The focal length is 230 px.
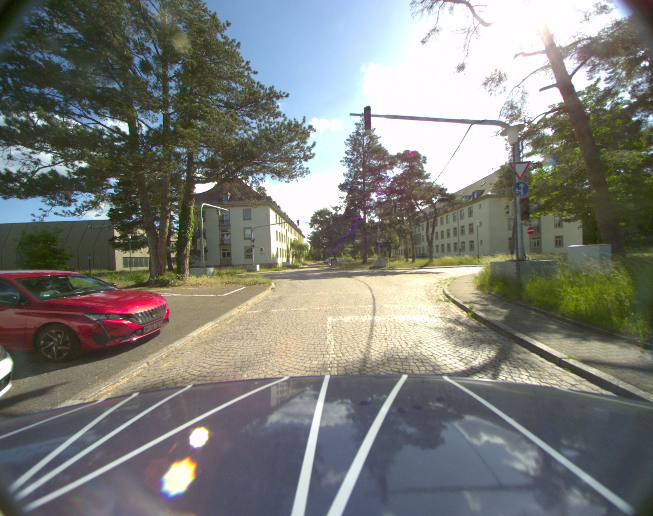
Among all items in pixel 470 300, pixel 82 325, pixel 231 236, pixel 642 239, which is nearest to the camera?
pixel 82 325

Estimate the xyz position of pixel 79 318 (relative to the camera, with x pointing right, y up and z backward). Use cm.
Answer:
(-401, -93, -371)

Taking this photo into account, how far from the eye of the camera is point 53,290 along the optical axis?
195 inches

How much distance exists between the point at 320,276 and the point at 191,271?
33.6 feet

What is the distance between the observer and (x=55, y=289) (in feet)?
14.6

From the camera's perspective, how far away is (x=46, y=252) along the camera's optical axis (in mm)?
28224

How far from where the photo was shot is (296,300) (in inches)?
368

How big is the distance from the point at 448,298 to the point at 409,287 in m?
3.21

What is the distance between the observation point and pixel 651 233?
203ft

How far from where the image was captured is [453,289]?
1037cm

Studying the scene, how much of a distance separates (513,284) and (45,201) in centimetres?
1680

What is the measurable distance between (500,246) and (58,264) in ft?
225

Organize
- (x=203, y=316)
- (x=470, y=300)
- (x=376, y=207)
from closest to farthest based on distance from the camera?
(x=203, y=316), (x=470, y=300), (x=376, y=207)

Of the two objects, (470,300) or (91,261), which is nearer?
(470,300)

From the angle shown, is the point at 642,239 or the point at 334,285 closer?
the point at 334,285

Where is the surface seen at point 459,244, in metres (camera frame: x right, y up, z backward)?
(29.84, 3.76, -51.98)

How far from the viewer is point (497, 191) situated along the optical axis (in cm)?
1142

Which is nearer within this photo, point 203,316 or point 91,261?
point 203,316

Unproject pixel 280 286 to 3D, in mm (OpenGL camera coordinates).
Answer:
(-2994, -1648, -14580)

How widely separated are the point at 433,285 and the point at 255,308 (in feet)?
30.6

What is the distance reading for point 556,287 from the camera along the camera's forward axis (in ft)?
19.4

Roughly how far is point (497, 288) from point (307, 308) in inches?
267

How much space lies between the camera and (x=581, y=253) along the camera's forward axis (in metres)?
8.56
